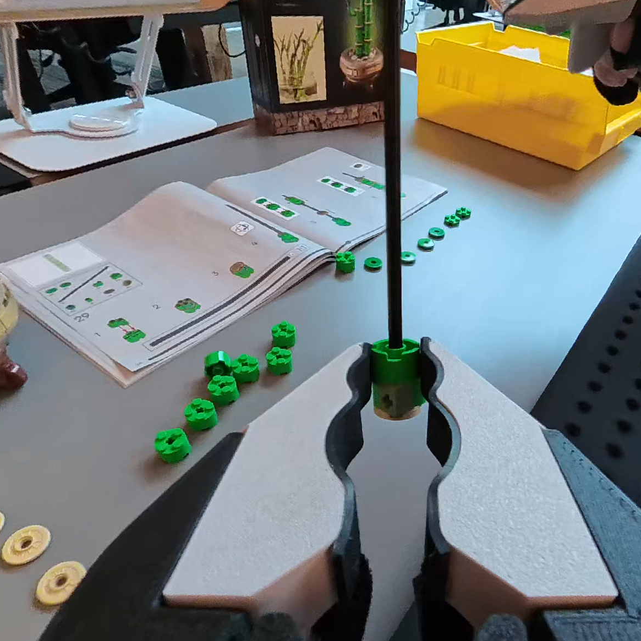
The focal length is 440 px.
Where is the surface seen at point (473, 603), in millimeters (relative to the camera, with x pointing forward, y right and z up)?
(61, 24, -45)

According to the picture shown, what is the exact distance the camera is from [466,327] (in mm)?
324

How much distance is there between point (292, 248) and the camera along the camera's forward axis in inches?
15.28

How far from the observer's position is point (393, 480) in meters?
0.226

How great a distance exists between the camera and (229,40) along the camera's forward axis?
11.045 feet

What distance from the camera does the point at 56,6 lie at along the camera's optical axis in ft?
1.558

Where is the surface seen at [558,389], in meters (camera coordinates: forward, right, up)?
(0.245, 0.147, -0.043)

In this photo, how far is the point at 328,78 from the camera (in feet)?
2.041

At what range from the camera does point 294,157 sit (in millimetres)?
577

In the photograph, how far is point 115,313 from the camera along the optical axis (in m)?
0.346

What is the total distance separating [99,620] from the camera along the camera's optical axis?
0.205 feet

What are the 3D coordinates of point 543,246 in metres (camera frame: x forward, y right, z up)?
(0.416, 0.222, 0.070)
